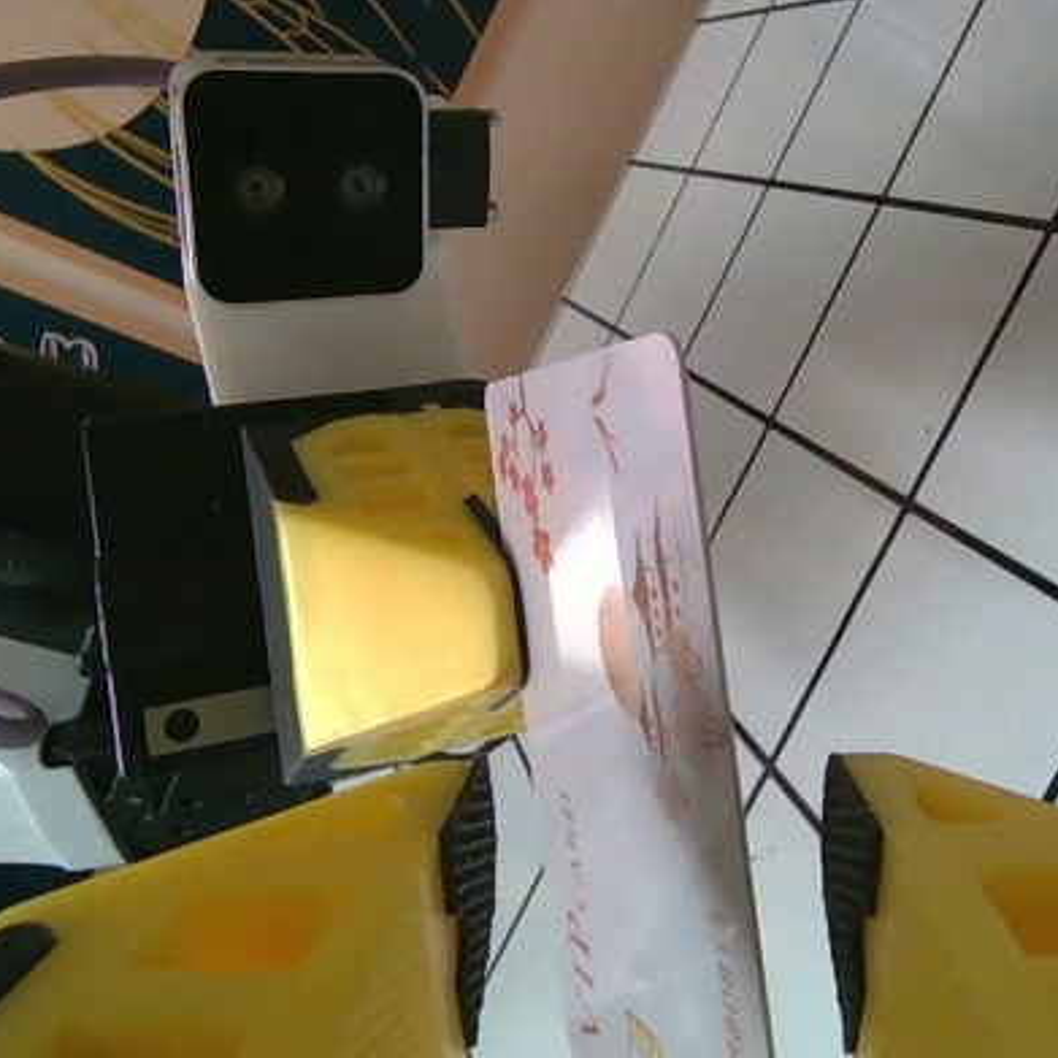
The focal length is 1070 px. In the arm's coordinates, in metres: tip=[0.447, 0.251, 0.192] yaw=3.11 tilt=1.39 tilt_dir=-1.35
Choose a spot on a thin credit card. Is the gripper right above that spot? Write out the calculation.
Thin credit card: at (626, 734)
Where the gripper would land: (682, 822)
Gap right in the picture ≈ -0.006 m
Gap up in the picture ≈ 0.010 m
Picture right, in the arm's axes = (cos(yaw), sin(yaw)) = (cos(3.11), sin(3.11)) = (-1.000, 0.032)
Picture up, in the arm's axes = (-sin(yaw), cos(yaw)) = (-0.032, -1.000)
Move = gap right × picture right + gap up × picture up = -0.006 × (-1.000, 0.032) + 0.010 × (-0.032, -1.000) = (0.006, -0.010) m
New position = tip + move = (0.447, 0.251) + (0.006, -0.010) = (0.453, 0.241) m
Distance to move = √(0.006² + (-0.010)²) = 0.012 m
Lined up (within 0.02 m)? 0.012 < 0.02, so yes
